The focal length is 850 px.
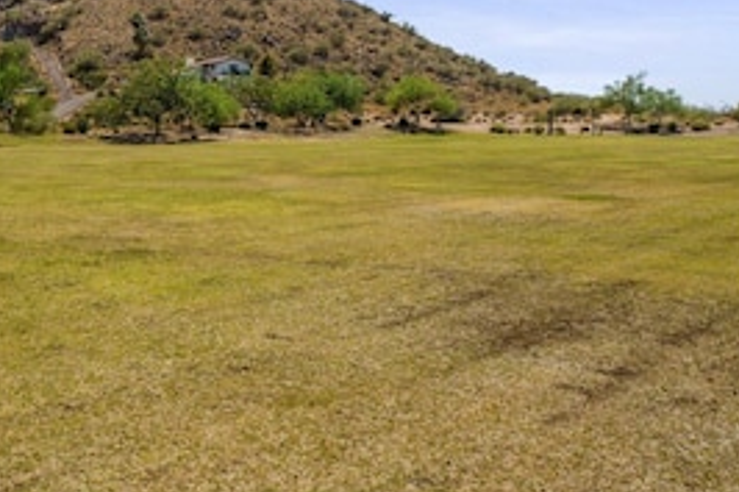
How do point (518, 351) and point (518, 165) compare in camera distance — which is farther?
point (518, 165)

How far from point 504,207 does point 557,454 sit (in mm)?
20959

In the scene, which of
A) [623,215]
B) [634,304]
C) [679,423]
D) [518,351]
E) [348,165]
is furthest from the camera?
[348,165]

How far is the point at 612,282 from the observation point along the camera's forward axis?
18299 mm

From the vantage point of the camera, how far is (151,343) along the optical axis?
1269cm

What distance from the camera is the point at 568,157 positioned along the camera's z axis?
5675 centimetres

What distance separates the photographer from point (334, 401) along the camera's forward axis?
10.7 metres

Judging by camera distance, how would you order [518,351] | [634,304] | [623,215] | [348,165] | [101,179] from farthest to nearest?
[348,165] → [101,179] → [623,215] → [634,304] → [518,351]

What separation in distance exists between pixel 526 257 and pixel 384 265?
370cm

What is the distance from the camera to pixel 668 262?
20.5 metres

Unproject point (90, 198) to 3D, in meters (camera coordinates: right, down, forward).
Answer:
(-10.21, -1.69, 29.97)

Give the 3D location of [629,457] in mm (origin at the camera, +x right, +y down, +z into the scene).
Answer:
(2583, 2113, 9673)

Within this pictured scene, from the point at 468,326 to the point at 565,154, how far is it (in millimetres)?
47195

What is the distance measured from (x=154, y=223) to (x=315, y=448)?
16.2 meters

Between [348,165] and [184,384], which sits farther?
[348,165]

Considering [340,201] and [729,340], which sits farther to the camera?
[340,201]

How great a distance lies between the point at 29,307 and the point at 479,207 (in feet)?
60.2

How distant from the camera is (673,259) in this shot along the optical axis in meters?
20.9

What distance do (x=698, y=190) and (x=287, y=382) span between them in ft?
94.4

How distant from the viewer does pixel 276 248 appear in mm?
20693

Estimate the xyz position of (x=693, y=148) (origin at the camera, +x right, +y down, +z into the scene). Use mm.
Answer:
(23709, -7623, 68030)

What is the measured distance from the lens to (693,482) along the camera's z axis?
914 centimetres

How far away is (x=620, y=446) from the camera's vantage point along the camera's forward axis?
995 cm
